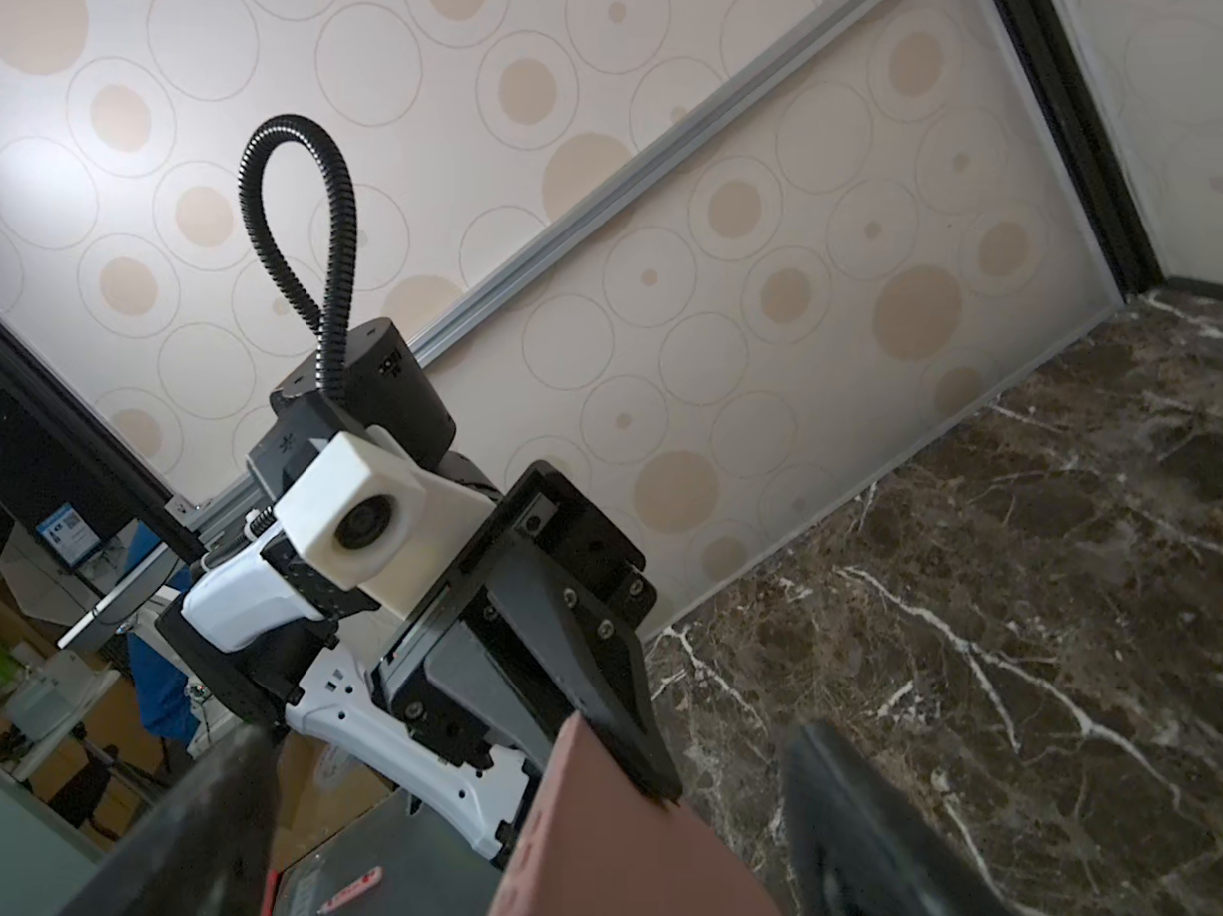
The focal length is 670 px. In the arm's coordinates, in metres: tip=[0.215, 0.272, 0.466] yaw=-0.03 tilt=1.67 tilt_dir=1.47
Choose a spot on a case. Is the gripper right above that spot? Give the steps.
Case: at (619, 882)
Where the gripper would land: below the image
Offset right in the image ≈ -0.011 m
Offset up in the image ≈ 0.014 m
Image right, in the arm's axes = (cos(yaw), sin(yaw)) = (cos(-0.03), sin(-0.03)) = (1.000, -0.030)
Image up, in the arm's axes = (-sin(yaw), cos(yaw)) = (0.030, 1.000)
Move = offset right × image right + offset up × image up = -0.011 × (1.000, -0.030) + 0.014 × (0.030, 1.000) = (-0.011, 0.014) m
New position = tip + move = (0.215, 0.272) + (-0.011, 0.014) = (0.204, 0.286) m
Length of the move = √((-0.011)² + 0.014²) = 0.018 m
Lined up (within 0.02 m)? 0.018 < 0.02, so yes
